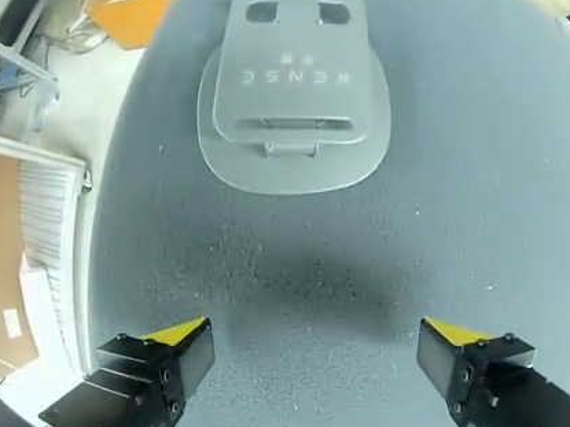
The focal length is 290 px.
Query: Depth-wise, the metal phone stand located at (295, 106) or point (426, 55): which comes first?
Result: the metal phone stand located at (295, 106)
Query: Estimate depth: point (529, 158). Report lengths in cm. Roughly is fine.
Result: 12 cm
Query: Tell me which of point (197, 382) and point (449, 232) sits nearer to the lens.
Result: point (197, 382)
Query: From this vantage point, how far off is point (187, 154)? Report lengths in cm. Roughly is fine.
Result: 12 cm
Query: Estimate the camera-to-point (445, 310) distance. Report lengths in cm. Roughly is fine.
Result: 12 cm
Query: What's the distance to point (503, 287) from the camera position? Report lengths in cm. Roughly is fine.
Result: 11 cm
